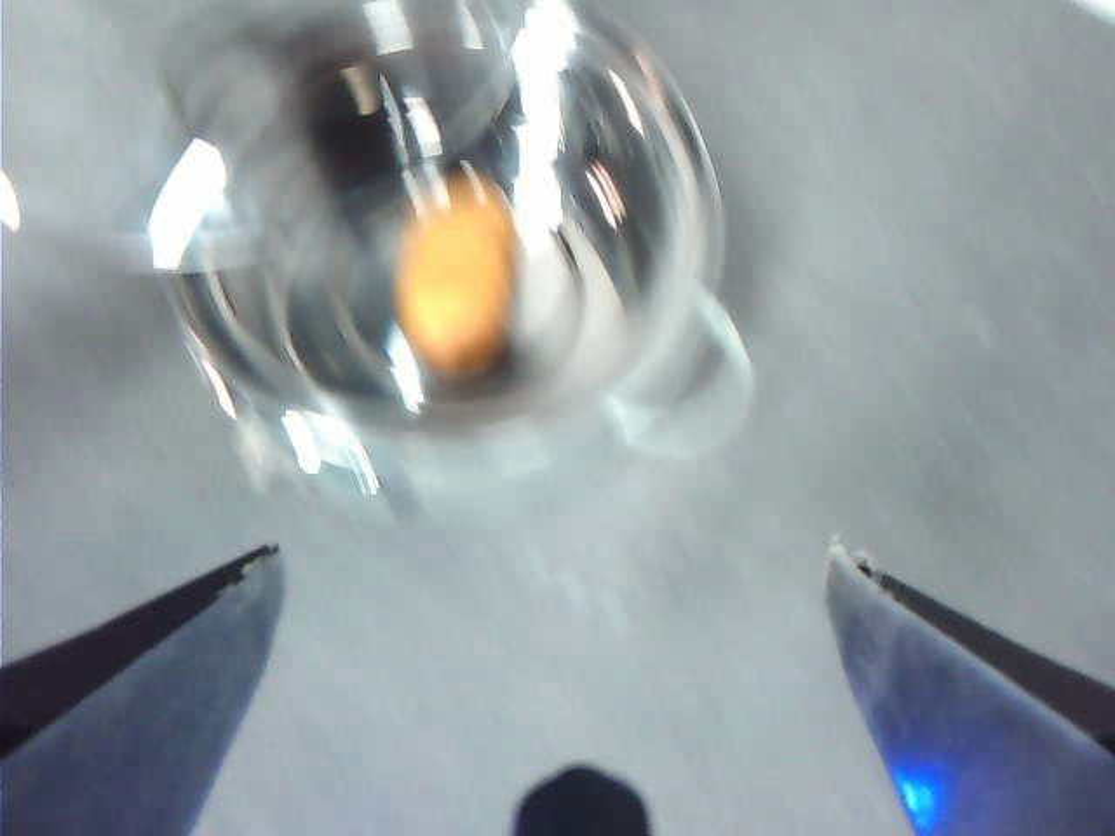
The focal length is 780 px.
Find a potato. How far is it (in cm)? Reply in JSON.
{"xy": [457, 281], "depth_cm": 38.3}
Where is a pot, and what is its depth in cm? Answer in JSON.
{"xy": [593, 349], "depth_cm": 43.3}
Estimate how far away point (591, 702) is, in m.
0.423
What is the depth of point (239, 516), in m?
0.433
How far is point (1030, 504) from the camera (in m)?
0.467
